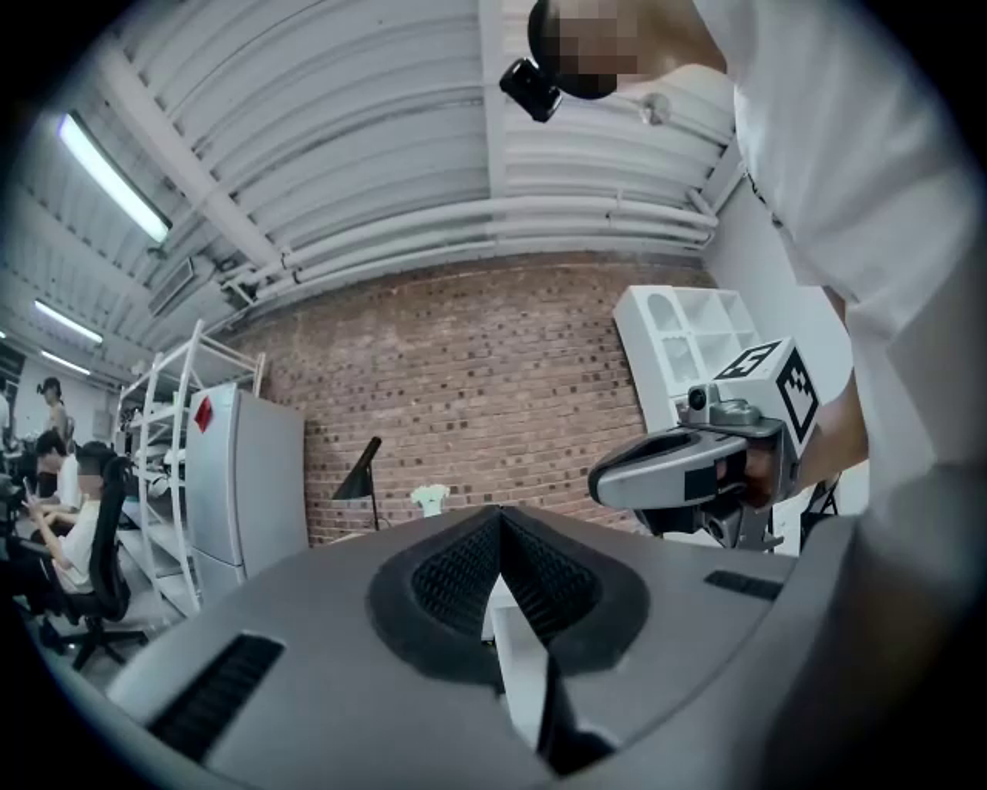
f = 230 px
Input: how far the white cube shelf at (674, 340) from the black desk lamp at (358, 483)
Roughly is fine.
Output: 1.63 meters
